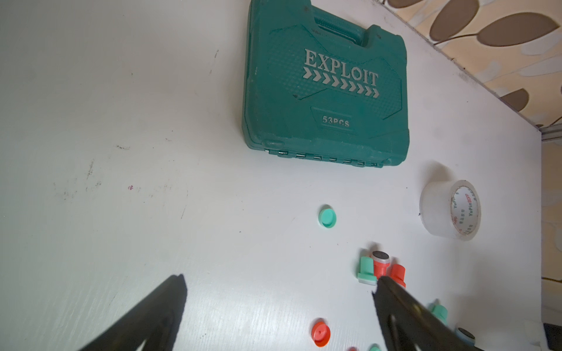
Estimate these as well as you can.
Looking down the gripper's axis, the fingertips are behind the green case at pixel [325, 84] by 21 cm.
I need to move sideways to line up with the green case at pixel [325, 84], and the move is 6 cm right.
From the hand camera's perspective, the green case at pixel [325, 84] is offset from the gripper centerline by 7 cm up.
